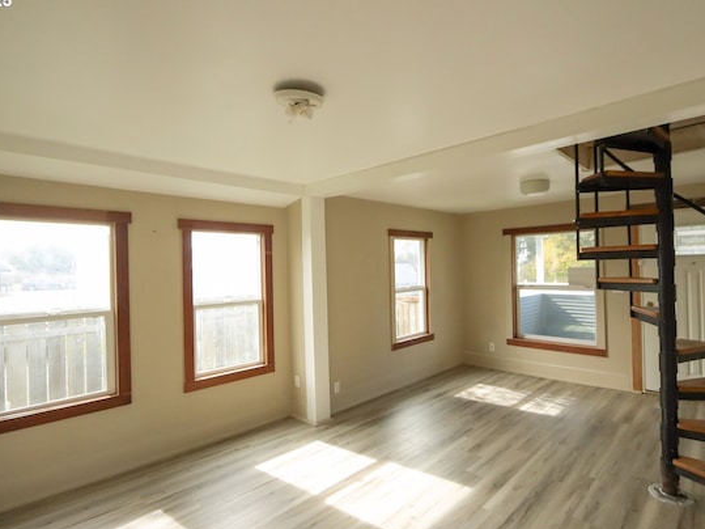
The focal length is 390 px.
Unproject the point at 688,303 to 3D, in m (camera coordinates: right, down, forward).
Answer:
(3.62, 0.42, 4.07)

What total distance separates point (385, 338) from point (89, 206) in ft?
10.6

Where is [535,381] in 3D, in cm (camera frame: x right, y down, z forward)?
(240, 153, 502)

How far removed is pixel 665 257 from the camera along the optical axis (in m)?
2.43

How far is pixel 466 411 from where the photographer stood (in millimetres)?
4066

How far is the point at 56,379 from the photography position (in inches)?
116

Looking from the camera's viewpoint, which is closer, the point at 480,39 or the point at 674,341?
the point at 480,39

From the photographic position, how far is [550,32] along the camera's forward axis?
1.39m

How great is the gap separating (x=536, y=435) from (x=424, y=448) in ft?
3.46

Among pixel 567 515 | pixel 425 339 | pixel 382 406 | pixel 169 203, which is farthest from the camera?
pixel 425 339

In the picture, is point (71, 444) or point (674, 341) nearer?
point (674, 341)

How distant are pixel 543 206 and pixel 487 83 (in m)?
3.89

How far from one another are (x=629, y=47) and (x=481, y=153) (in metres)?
1.12

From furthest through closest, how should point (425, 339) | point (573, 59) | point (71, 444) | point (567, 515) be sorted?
point (425, 339)
point (71, 444)
point (567, 515)
point (573, 59)

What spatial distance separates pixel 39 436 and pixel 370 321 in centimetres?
306

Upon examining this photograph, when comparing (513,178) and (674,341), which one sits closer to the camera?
(674,341)

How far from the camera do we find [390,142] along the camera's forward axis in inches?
104

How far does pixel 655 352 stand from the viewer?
424 cm

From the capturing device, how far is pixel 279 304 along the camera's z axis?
4.15 meters

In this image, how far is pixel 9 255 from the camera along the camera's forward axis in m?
2.79

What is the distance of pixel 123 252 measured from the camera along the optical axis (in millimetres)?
3187

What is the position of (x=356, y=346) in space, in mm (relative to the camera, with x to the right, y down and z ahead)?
(54, 935, 4488)

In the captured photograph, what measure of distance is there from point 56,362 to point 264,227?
1981 mm
